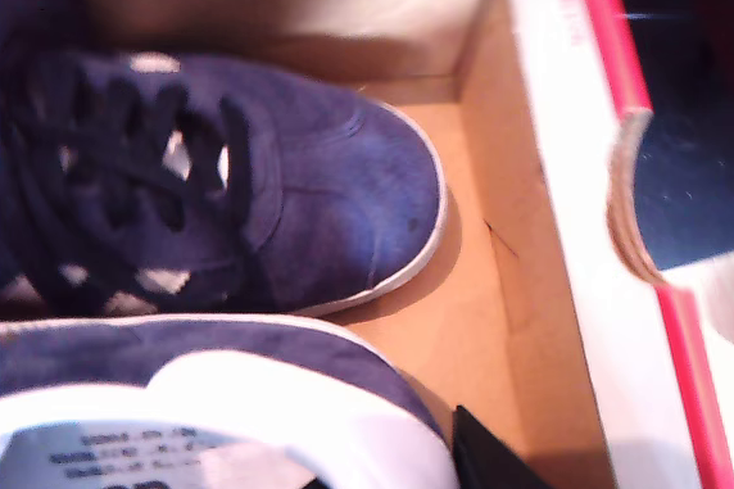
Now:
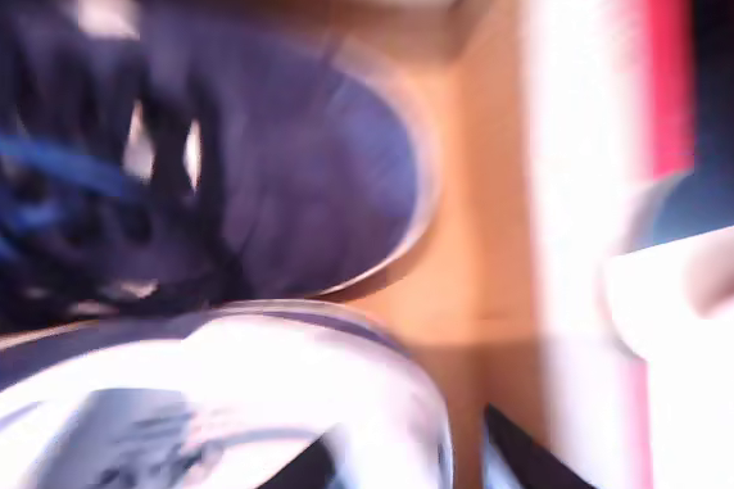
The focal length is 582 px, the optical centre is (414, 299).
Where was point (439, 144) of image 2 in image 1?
[459, 190]
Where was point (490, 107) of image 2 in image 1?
[501, 148]
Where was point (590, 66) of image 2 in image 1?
[577, 84]
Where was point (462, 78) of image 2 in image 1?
[476, 132]
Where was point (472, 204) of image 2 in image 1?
[493, 242]
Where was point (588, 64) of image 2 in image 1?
[575, 84]
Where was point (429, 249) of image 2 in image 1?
[454, 284]
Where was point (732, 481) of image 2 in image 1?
out of view
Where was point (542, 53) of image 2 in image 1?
[537, 87]
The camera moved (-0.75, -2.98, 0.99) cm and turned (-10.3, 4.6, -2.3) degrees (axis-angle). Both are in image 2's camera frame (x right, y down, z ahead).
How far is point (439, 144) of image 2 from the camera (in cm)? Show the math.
Same point in image 1: (459, 190)
Lens distortion: small
Without the rotation = (459, 190) rotated by (10.3, -4.6, 2.3) degrees = (420, 78)
Disparity in y = 78 - 144 = -66 px
Pixels from centre = 78 - 299 = -221 px
Depth = (focal length * move down - pixels from centre * move ahead) / disparity = (582 * (-2.98) - (-221) * 0.99) / (-66) = (-1734.36 - (-218.79)) / (-66) = -1515.57 / (-66) = 23.0 cm
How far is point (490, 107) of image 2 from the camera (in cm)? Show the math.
Same point in image 1: (501, 148)
Lens distortion: small
Without the rotation = (501, 148) rotated by (10.3, -4.6, 2.3) degrees = (466, 35)
Disparity in y = 35 - 107 = -72 px
Pixels from centre = 35 - 299 = -264 px
Depth = (focal length * move down - pixels from centre * move ahead) / disparity = (582 * (-2.98) - (-264) * 0.99) / (-72) = (-1734.36 - (-261.36)) / (-72) = -1473 / (-72) = 20.5 cm
